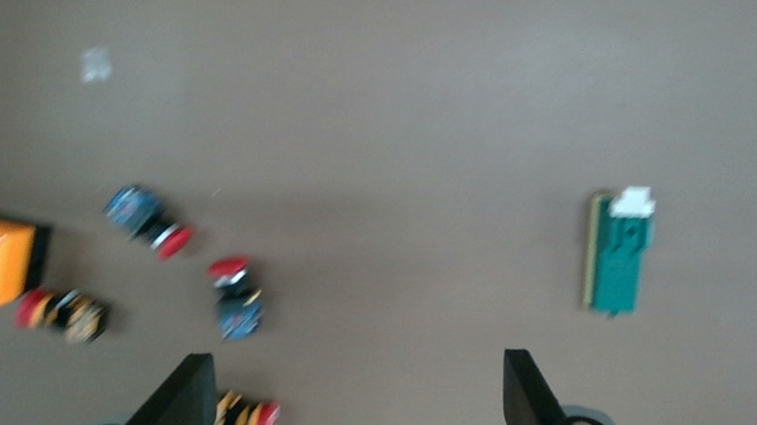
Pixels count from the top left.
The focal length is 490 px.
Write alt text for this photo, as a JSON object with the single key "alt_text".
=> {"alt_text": "Blurry view from a gripper of several small, colourful objects scattered on a plain grey-brown surface, with two dark gripper fingers at the bottom edge."}
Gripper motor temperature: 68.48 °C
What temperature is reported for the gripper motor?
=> 68.48 °C
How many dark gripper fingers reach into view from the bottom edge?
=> There are two gripper fingers.
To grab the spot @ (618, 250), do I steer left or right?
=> right
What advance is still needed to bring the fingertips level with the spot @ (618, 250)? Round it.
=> 13 inches
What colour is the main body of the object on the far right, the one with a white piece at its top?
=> It is teal green.
